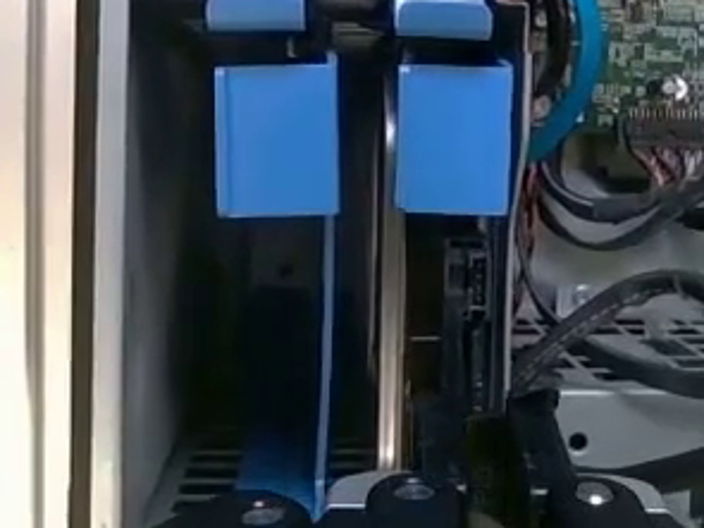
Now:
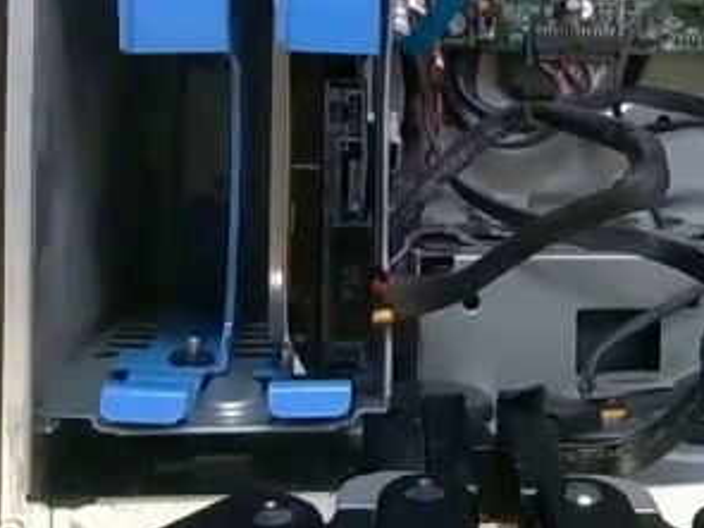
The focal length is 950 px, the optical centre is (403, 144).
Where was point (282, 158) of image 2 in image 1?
[395, 328]
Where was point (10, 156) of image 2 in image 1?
[96, 349]
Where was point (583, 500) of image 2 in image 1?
on the gripper
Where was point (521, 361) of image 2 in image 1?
hidden
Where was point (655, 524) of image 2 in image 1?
on the gripper
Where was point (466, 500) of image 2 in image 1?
on the gripper
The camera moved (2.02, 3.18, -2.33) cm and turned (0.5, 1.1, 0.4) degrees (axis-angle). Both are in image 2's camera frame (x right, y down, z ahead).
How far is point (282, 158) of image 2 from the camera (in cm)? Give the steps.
In image 1: (395, 328)
Lens distortion: small
Corrected for the turn = (395, 328) rotated by (-0.5, -1.1, -0.4) degrees = (378, 337)
Parallax in y = 337 - 158 = 179 px
Pixels from centre = 337 - 144 = 193 px
Depth = (focal length * move down - pixels from centre * move ahead) / parallax = (950 * 3.18 - 193 * (-2.33)) / 179 = (3021 - (-449.69)) / 179 = 3470.69 / 179 = 19.4 cm
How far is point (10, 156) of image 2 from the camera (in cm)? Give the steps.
In image 1: (96, 349)
Lens distortion: small
Corrected for the turn = (96, 349) rotated by (-0.5, -1.1, -0.4) degrees = (77, 361)
Parallax in y = 361 - 156 = 205 px
Pixels from centre = 361 - 144 = 217 px
Depth = (focal length * move down - pixels from centre * move ahead) / parallax = (950 * 3.18 - 217 * (-2.33)) / 205 = (3021 - (-505.61)) / 205 = 3526.61 / 205 = 17.2 cm
